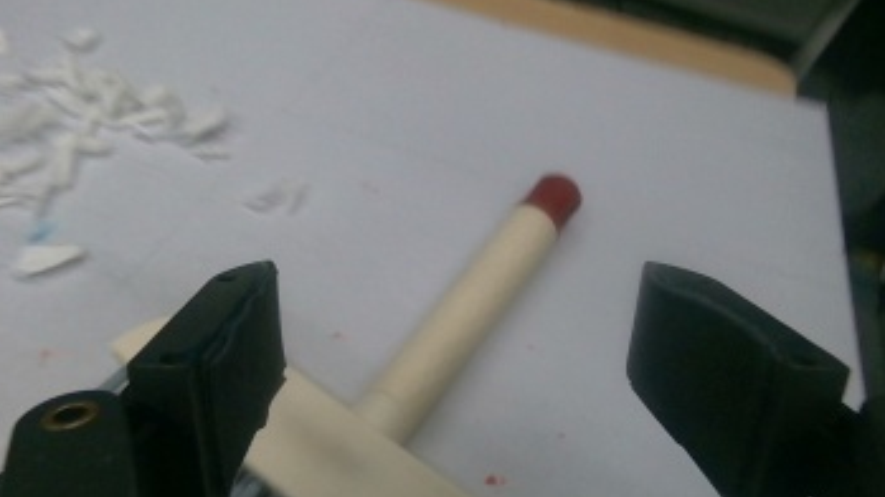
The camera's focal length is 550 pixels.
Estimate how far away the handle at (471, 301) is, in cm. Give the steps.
Real span ≈ 2.2 cm
Edges: (452, 287), (497, 321)
Span in the image = √((497 − 452)² + (321 − 287)²) = 56 px
Depth = focal length × real span ÷ span in the image = 550 × 2.2 ÷ 56 = 21.6 cm
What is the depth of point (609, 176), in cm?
28.1
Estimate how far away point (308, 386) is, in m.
0.17
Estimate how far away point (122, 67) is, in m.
0.29
